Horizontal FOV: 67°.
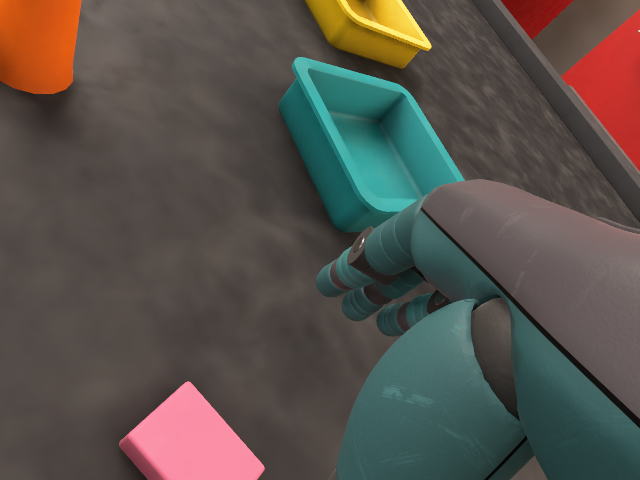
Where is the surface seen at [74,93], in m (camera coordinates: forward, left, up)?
(0.326, 0.167, 0.100)

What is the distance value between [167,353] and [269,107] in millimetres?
267

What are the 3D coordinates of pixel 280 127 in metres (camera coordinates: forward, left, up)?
(0.443, 0.037, 0.104)

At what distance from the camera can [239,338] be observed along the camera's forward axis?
29.5 centimetres

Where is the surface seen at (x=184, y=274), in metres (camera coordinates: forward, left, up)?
(0.298, 0.084, -0.021)

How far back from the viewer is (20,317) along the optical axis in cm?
23.2

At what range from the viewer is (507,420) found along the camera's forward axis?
0.246 ft

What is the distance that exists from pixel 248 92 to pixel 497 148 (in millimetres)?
457

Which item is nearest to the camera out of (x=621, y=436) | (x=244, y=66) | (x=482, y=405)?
(x=621, y=436)

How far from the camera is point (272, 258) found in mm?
347

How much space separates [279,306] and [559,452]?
27.1cm

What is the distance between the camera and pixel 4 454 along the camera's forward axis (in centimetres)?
20.0

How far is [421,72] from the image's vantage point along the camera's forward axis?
2.419 feet

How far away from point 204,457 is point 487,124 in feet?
2.316

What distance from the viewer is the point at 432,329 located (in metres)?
0.084

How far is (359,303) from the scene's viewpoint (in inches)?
8.01

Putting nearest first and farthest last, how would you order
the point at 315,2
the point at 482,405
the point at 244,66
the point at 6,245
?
the point at 482,405, the point at 6,245, the point at 244,66, the point at 315,2

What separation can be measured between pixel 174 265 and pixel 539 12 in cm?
408.7

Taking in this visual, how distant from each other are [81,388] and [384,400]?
0.646ft

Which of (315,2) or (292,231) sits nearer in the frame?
(292,231)

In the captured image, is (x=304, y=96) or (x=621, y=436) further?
(x=304, y=96)

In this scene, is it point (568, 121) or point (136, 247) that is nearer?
point (136, 247)

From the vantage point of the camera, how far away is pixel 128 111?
345 mm
